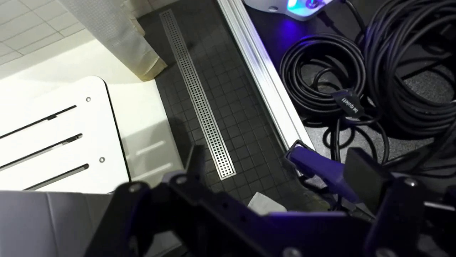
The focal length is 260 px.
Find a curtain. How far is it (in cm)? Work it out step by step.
Location: (114, 31)
Edges: (102, 43), (128, 17)
Apparent size = √((128 − 102)² + (43 − 17)²) = 37 px
Actual size ≈ 13.3 cm
Depth = focal length × actual size / apparent size = 260 × 13.3 / 37 = 93.5 cm
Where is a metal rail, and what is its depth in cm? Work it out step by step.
Location: (262, 67)
Edges: (254, 80), (276, 70)
Apparent size = √((276 − 254)² + (80 − 70)²) = 24 px
Actual size ≈ 2.9 cm
Depth = focal length × actual size / apparent size = 260 × 2.9 / 24 = 31.4 cm
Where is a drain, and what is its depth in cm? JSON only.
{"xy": [200, 96], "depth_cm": 120.6}
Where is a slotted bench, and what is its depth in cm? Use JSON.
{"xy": [96, 129], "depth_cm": 70.6}
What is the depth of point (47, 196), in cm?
32.8
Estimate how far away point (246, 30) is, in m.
0.347
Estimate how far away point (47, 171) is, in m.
0.687
